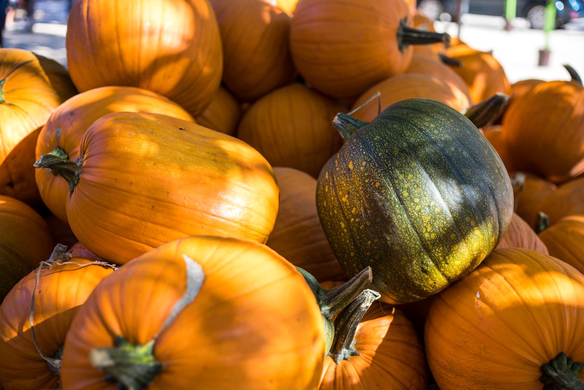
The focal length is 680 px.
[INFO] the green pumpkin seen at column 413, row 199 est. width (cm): 24.5
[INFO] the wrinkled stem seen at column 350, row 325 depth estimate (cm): 79.9
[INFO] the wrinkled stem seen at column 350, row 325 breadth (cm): 2.6
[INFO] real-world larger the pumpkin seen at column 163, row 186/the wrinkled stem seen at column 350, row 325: pumpkin
